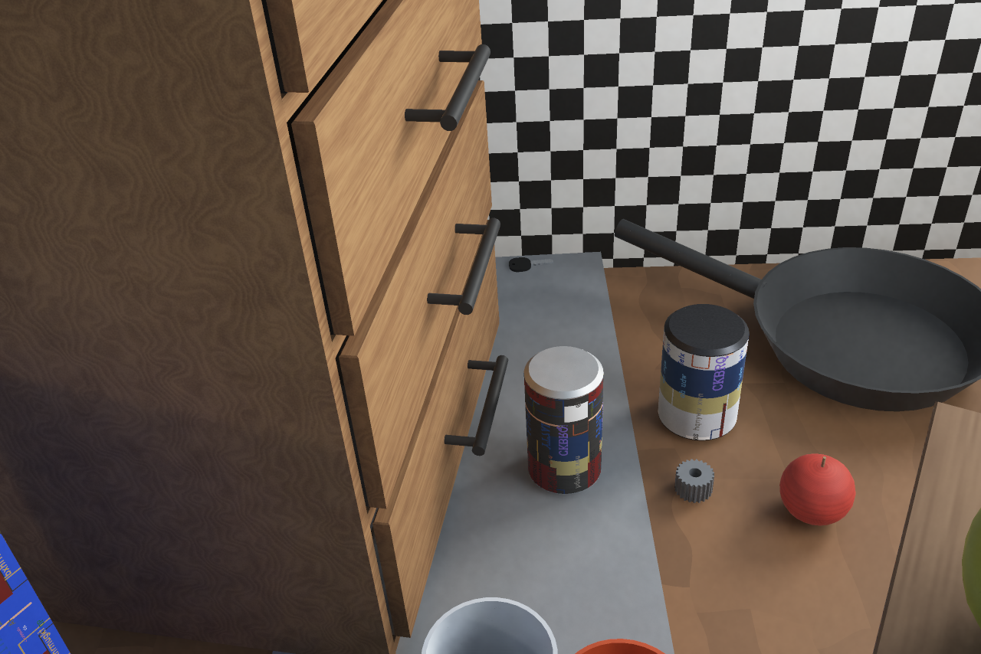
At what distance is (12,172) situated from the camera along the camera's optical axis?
18.63 inches

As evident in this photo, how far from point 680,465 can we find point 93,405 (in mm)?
483

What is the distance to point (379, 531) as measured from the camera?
62.9 centimetres

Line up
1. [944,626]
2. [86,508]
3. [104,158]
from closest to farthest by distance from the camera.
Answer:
[944,626], [104,158], [86,508]

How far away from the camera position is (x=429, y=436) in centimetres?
71.9

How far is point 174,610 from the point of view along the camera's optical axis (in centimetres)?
70.5

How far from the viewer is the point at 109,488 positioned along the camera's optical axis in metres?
0.62

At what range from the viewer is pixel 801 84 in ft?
3.81

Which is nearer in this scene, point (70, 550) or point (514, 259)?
point (70, 550)

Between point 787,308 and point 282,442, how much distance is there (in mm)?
638

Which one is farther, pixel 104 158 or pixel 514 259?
pixel 514 259

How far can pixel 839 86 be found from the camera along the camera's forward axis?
116.2cm

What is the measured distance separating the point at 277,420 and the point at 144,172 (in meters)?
0.17

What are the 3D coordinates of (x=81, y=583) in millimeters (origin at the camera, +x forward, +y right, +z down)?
(706, -310, 195)

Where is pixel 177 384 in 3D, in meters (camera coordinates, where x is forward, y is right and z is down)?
(0.549, -0.185, 0.034)

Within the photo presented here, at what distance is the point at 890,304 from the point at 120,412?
795mm

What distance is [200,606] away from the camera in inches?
27.35
